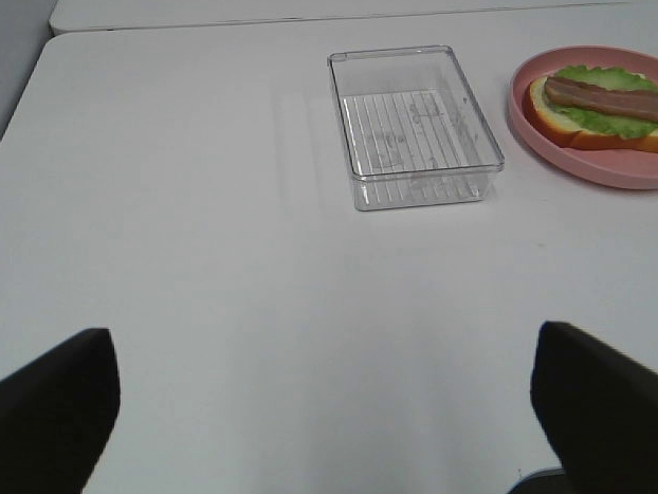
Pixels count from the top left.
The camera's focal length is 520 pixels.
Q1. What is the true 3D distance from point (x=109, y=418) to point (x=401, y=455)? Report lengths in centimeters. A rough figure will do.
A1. Approximately 27cm

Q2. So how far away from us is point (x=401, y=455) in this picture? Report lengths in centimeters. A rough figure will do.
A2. Approximately 35cm

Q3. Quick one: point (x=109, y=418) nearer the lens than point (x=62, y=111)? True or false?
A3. True

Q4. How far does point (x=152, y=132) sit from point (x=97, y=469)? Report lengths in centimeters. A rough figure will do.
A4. Approximately 33cm

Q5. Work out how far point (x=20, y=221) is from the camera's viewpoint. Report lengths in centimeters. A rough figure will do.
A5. Approximately 47cm

